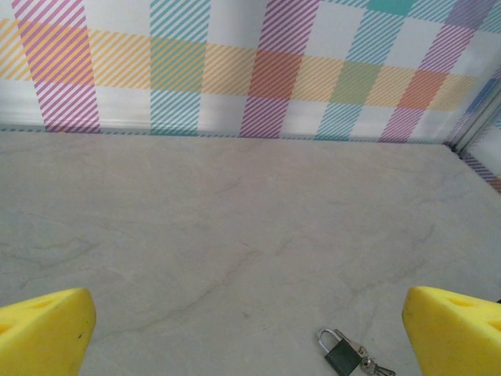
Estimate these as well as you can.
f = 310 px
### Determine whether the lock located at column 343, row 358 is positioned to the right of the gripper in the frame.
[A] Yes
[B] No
A

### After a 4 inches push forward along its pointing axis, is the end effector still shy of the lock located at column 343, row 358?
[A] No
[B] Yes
B

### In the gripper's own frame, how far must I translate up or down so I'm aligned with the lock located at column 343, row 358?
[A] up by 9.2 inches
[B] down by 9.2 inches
B

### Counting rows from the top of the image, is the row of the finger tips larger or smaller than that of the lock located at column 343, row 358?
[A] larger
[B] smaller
B

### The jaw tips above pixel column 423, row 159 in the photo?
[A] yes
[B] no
B

